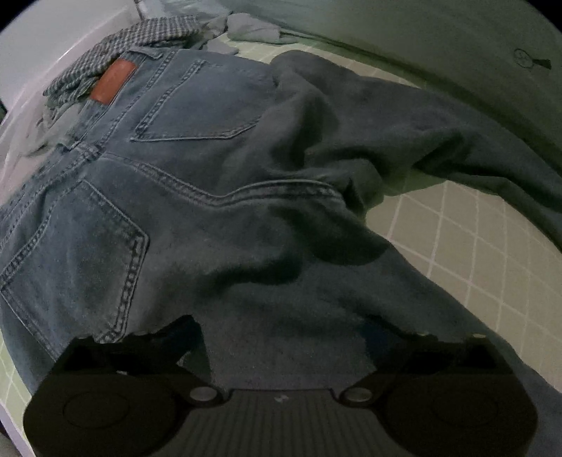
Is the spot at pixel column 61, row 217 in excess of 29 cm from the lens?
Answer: No.
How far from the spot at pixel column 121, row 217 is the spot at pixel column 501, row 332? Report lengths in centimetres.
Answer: Measured point to point, the spot at pixel column 501, row 332 and the spot at pixel column 121, row 217 are 29.3 cm apart.
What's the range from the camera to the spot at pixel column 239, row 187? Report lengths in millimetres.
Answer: In camera coordinates, the spot at pixel column 239, row 187 has a depth of 163 mm.
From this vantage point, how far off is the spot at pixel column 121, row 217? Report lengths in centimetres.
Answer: The camera is separated from the spot at pixel column 121, row 217 by 15.5 cm.
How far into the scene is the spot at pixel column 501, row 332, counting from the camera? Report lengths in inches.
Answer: Relative to the camera, the spot at pixel column 501, row 332 sits at a depth of 5.8 in.
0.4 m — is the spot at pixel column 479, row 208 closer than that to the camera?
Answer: Yes.
